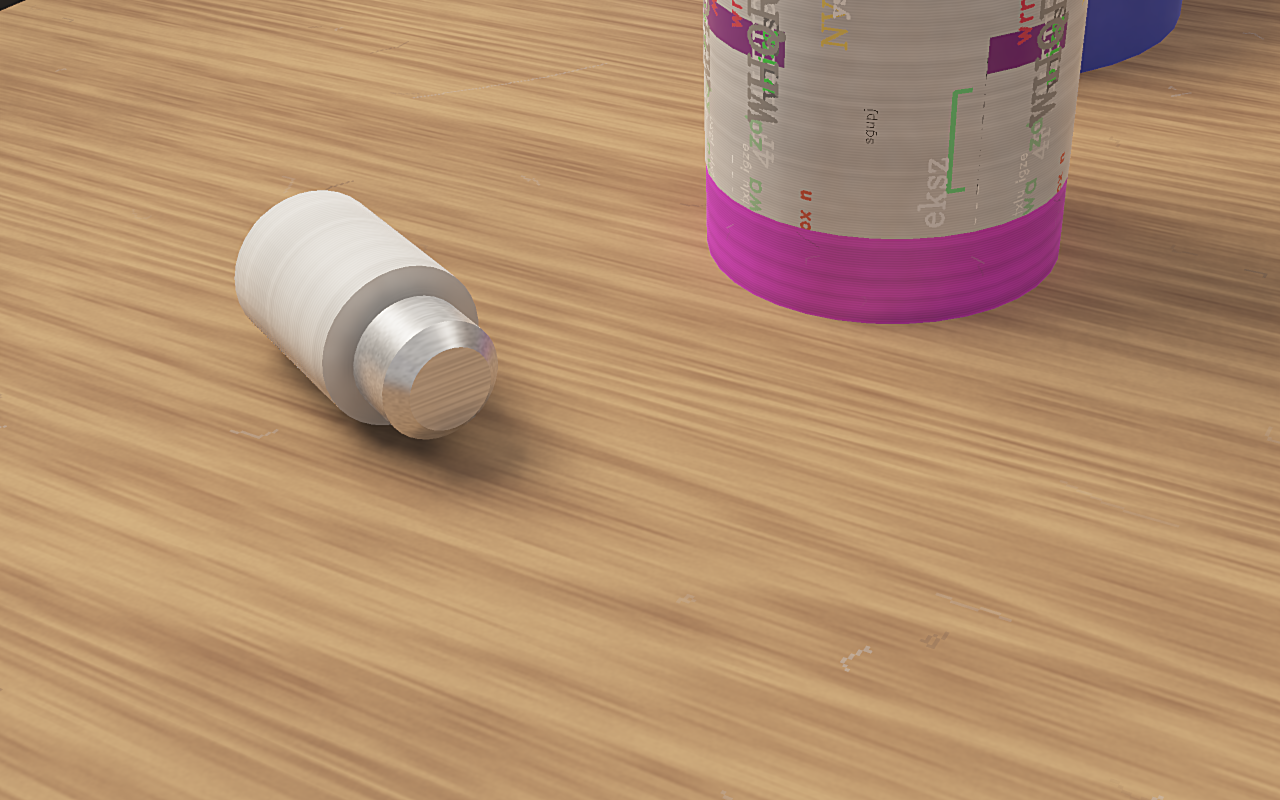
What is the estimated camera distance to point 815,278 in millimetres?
265

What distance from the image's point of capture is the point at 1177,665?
199 mm

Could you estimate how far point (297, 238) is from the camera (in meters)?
0.25

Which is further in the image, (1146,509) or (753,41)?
(753,41)

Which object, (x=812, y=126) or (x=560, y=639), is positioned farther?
(x=812, y=126)

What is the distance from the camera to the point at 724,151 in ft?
0.88

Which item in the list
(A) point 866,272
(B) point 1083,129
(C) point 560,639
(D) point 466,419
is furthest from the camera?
(B) point 1083,129

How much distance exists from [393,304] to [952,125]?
0.279 feet

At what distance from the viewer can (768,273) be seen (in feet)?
0.89

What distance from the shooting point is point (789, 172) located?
0.26 metres

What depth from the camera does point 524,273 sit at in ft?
0.93

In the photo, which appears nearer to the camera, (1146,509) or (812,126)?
(1146,509)

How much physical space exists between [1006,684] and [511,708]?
0.188 feet

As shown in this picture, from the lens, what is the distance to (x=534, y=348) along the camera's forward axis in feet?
0.86

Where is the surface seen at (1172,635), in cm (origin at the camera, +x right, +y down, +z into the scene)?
(6.4, 2.8, 20.3)

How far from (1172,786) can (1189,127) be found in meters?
0.17

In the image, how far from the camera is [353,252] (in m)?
0.24

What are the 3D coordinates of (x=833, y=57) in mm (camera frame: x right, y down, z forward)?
(28, -49, 244)

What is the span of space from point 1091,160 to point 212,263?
0.520ft

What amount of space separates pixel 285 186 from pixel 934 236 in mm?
125

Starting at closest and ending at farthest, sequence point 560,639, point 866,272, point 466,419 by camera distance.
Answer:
point 560,639 → point 466,419 → point 866,272

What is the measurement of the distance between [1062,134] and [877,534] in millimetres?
79

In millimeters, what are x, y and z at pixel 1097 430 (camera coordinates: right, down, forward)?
(64, 4, 240)
